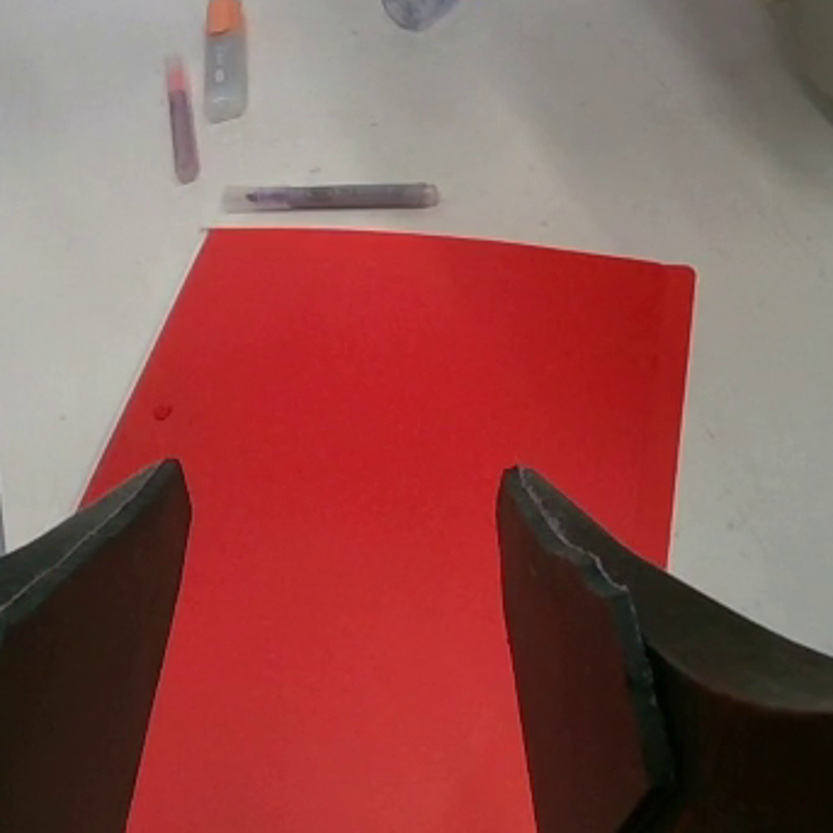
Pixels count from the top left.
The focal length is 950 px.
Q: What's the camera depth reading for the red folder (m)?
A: 0.423 m
